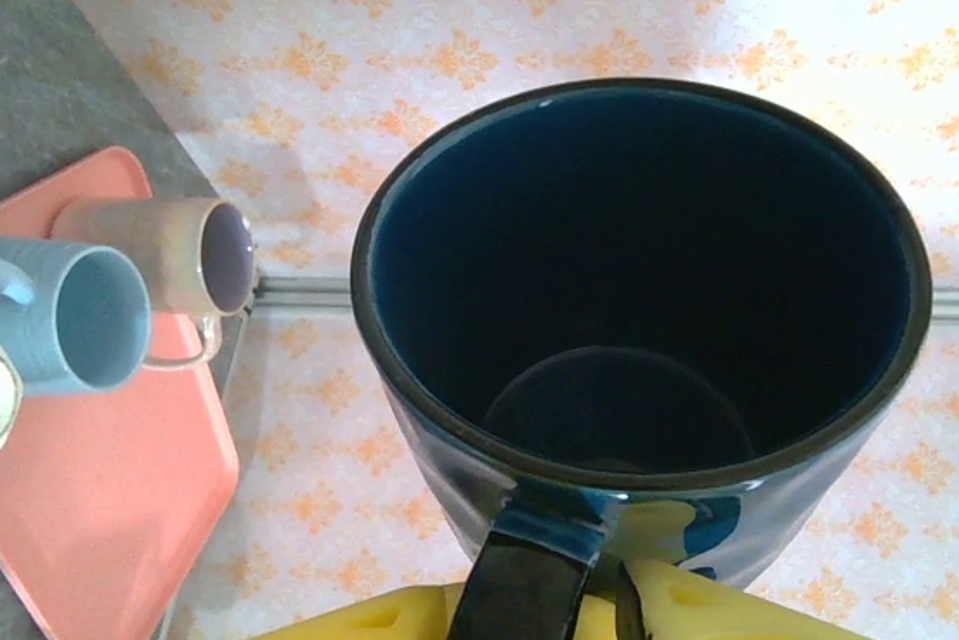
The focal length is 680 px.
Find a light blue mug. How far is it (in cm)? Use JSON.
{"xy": [42, 309], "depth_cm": 37.5}
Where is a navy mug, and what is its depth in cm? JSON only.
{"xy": [644, 293], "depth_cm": 16.6}
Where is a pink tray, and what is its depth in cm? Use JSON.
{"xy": [104, 493], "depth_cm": 54.8}
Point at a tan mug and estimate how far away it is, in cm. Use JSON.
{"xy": [189, 245], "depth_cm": 47.2}
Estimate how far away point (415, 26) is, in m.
0.528
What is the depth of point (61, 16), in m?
0.493
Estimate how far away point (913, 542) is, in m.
0.719
